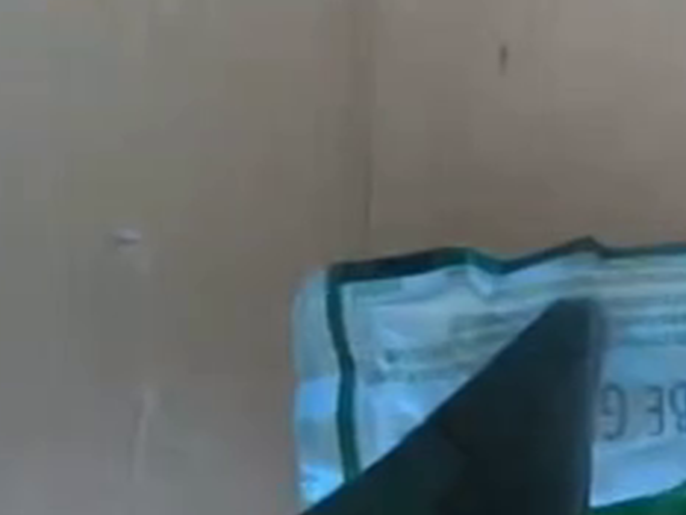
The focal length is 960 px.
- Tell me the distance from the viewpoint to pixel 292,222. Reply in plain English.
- It's 9.8 cm away.
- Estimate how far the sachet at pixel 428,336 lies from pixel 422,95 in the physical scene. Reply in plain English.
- Roughly 2.5 cm in a straight line.
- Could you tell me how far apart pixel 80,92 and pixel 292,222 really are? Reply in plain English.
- They're about 2.3 cm apart.
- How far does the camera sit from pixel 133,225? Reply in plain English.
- 9.9 cm, roughly.
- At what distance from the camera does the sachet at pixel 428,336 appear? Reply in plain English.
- Around 9.9 cm.
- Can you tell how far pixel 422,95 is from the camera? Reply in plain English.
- Maybe 9.4 cm.
